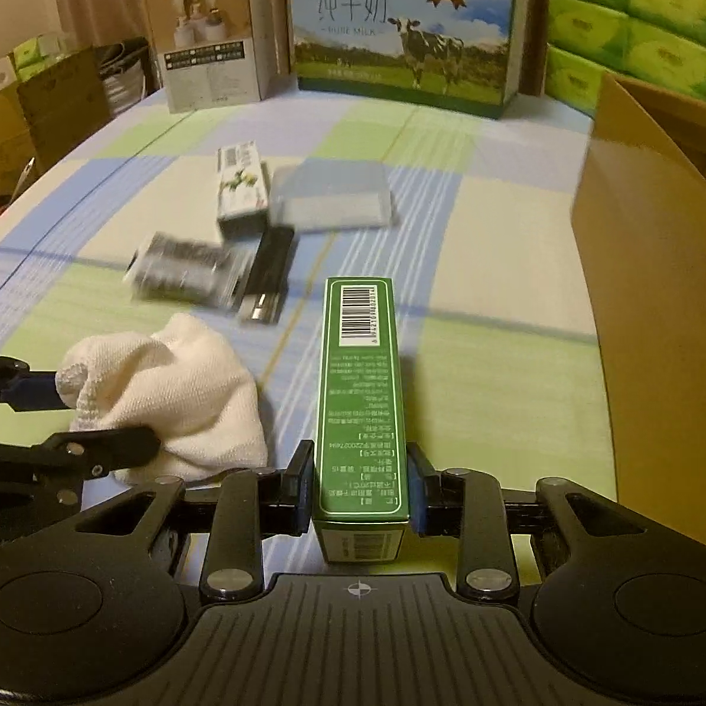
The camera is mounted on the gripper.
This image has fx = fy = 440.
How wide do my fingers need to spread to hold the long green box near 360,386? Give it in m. 0.026 meters
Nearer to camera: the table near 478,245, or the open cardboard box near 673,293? the open cardboard box
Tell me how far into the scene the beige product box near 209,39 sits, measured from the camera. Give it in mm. 425 millimeters
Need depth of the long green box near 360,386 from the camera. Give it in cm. 14.3 centimeters
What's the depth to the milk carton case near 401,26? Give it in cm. 40.4 centimeters
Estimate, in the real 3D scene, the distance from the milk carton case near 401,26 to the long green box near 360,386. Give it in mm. 460 millimeters
